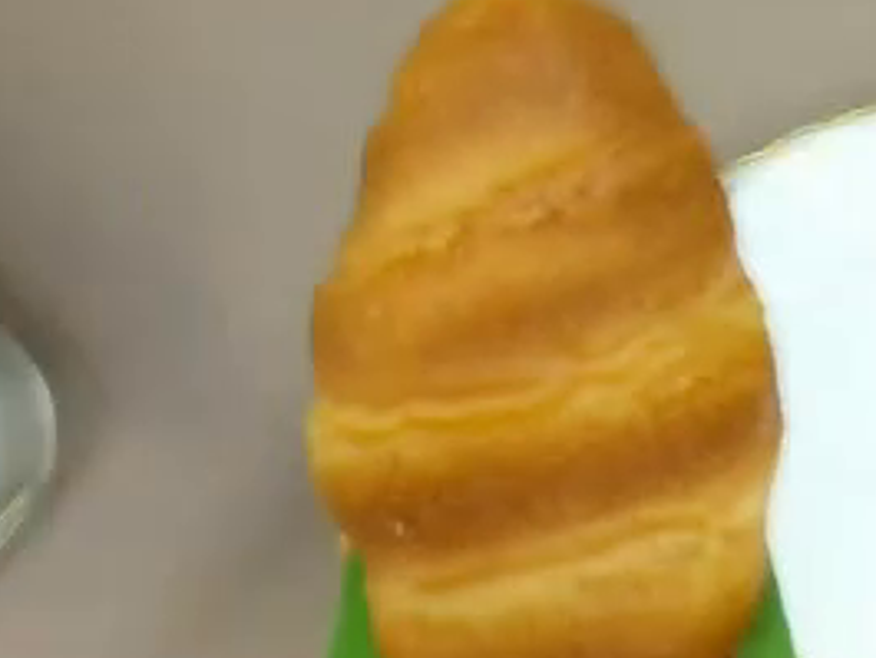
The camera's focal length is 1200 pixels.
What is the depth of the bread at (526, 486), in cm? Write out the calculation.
Physical size ≈ 4.6 cm
Edge pixels: (312, 475), (767, 500)
Size in the image = √((767 − 312)² + (500 − 475)²) = 456 px
Depth = focal length × physical size ÷ size in the image = 1200 × 4.6 ÷ 456 = 12.1 cm
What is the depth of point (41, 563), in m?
0.34
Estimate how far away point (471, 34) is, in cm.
11.8
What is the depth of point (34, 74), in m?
0.34
